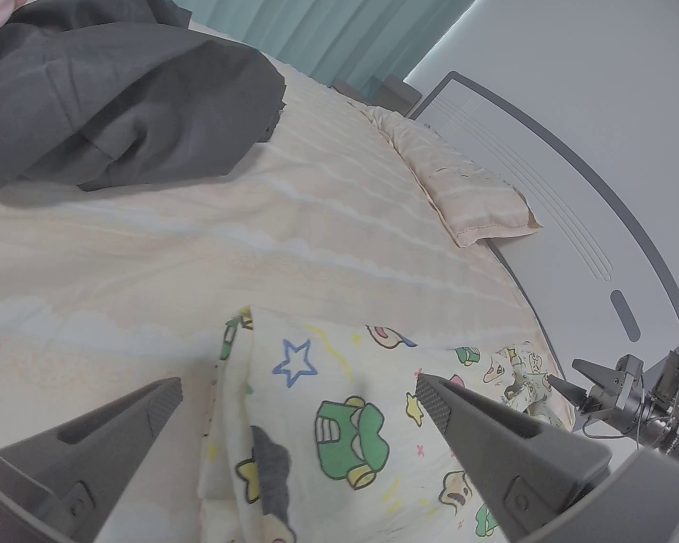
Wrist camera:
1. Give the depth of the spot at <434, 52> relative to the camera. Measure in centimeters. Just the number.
111.8
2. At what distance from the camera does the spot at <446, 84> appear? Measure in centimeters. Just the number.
103.7
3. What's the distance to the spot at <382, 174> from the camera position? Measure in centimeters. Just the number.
47.2
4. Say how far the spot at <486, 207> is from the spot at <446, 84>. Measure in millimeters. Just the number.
889
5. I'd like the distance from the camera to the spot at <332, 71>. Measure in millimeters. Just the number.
1185
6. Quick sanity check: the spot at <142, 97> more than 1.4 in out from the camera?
yes
